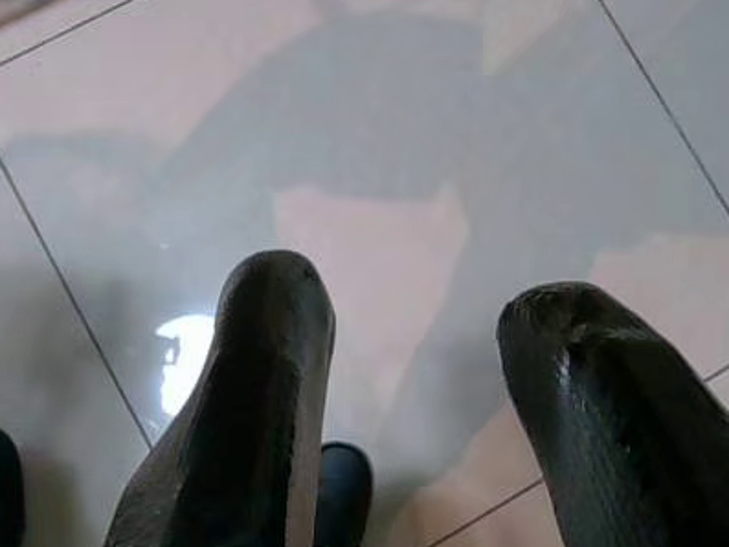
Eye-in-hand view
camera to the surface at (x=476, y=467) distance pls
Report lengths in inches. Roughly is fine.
26
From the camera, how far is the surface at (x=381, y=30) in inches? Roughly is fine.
28
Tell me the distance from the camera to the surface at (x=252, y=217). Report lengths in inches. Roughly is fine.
27
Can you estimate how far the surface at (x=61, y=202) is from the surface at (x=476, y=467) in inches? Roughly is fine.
17
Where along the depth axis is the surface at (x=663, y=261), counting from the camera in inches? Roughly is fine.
27
